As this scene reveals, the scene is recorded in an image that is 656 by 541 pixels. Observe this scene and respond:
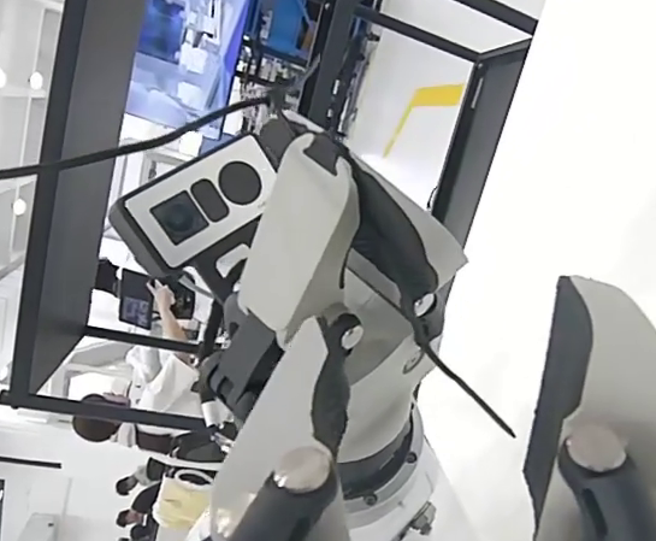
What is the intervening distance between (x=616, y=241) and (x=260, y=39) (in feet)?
12.355

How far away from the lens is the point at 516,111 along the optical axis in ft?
1.681

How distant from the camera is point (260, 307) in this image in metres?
0.150

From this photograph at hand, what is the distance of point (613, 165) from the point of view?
14.01 inches

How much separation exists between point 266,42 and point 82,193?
122.85 inches

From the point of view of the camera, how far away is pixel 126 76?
1.013 meters

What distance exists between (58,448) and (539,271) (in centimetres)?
424.3

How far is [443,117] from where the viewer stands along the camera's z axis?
2.402 metres

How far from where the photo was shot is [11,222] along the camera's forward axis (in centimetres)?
472.2

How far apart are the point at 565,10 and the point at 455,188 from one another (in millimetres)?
624

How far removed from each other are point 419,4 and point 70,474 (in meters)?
3.596

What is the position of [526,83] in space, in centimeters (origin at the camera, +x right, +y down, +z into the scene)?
(17.6, -16.7, 50.6)

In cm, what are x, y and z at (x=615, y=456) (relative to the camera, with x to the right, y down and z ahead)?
(3.8, 2.6, 7.0)

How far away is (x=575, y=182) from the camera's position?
39.4 centimetres

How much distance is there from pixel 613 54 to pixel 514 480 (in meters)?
0.315

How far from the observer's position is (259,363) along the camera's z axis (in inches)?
6.61

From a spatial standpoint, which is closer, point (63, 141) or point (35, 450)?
point (63, 141)

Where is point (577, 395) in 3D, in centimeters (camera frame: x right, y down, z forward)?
(3.7, 2.0, 8.2)

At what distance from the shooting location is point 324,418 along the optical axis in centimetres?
10.3
